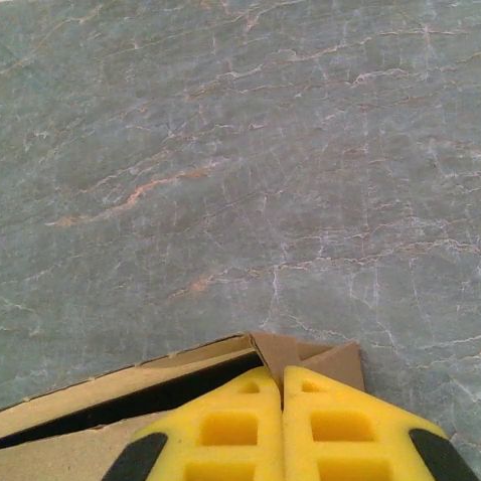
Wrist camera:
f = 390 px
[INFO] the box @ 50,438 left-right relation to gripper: Left
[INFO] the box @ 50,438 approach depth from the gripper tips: 0.006 meters
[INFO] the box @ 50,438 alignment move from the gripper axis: Left: 0.066 meters, down: 0.027 meters
